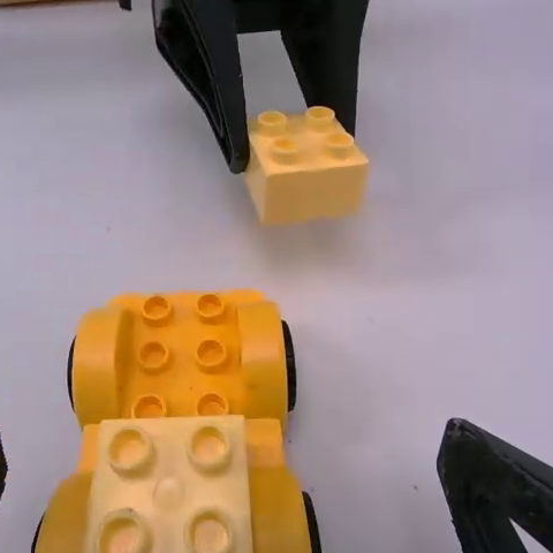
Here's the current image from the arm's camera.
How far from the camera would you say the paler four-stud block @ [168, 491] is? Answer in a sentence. I'd estimate 3 inches.
